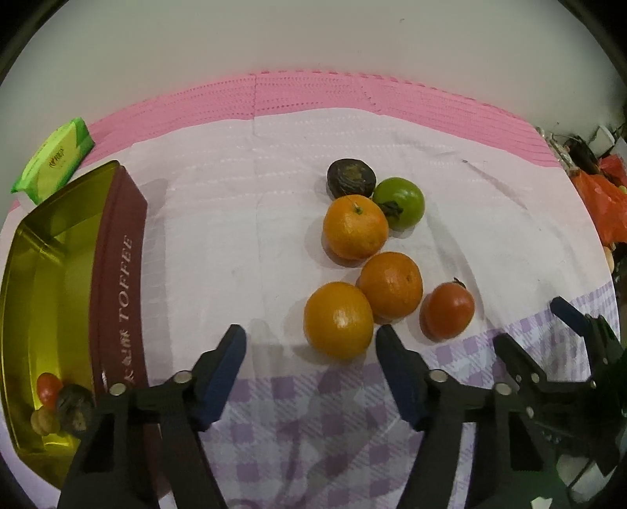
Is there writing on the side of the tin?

Yes, there is.

distance camera the dark round fruit at (351,177)
Reply in plain English.

Estimated at 16.2 cm.

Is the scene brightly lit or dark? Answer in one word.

Bright

Does the camera see the spot at (375,108) from a shorter distance than the spot at (368,353)?

no

Depth estimate for the green tomato at (401,201), please. Reply in plain English.

About 14.5 cm from the camera.

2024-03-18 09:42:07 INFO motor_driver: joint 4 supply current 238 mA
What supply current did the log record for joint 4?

The log recorded a supply current of 238 mA for joint 4.

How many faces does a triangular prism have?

Five faces

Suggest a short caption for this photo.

Robot gripper above fruit on a cloth

